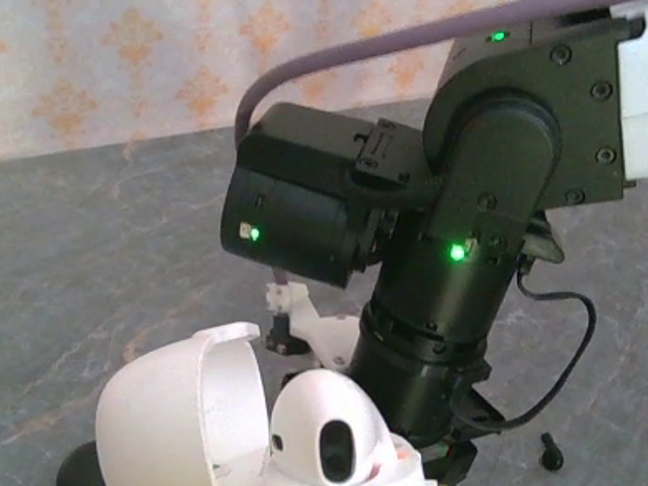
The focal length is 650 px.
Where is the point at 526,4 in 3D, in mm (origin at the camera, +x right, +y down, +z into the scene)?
(71, -83, 235)

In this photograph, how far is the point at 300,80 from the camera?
2.550 feet

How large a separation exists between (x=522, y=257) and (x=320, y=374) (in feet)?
0.70

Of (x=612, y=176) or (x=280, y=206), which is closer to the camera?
(x=612, y=176)

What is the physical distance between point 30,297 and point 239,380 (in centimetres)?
43.3

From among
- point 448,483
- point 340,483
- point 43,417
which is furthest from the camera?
point 43,417

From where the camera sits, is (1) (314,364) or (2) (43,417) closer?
(1) (314,364)

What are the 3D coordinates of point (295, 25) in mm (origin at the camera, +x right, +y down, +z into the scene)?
(-30, -234, 733)

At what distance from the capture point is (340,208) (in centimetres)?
27.2

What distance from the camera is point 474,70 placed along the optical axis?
218mm

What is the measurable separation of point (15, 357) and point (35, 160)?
0.842 ft

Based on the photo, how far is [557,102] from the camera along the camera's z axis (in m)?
0.21

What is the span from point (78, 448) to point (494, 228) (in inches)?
10.55

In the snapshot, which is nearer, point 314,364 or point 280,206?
point 280,206

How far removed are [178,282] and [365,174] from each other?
0.29 meters

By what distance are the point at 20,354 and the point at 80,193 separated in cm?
19.8

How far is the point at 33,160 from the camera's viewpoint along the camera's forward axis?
625mm

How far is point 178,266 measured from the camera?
532 millimetres

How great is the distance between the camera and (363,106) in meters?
0.84

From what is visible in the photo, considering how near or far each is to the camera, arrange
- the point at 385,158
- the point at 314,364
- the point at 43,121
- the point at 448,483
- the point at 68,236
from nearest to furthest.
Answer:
the point at 385,158 → the point at 448,483 → the point at 314,364 → the point at 68,236 → the point at 43,121

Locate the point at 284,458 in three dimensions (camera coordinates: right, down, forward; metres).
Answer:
(-0.004, 0.022, 0.066)

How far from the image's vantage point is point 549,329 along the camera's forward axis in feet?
1.76

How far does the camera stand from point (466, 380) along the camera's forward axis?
0.29 metres
